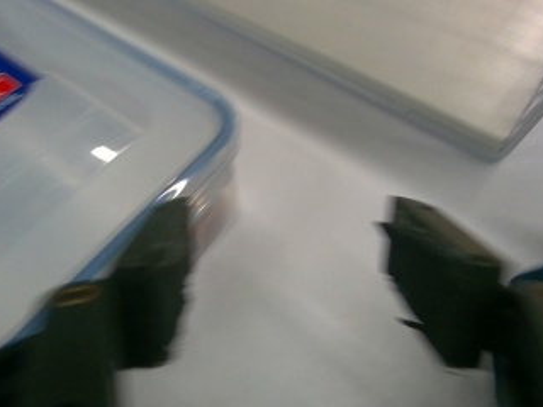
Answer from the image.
Q: Does the spot at (416, 365) lie farther from the camera than the spot at (509, 221)? (yes/no)
A: No
Q: please estimate depth for the spot at (304, 34)
A: 23.7 centimeters
Q: Give me the range from the camera to the spot at (380, 126).
A: 21.8 centimeters
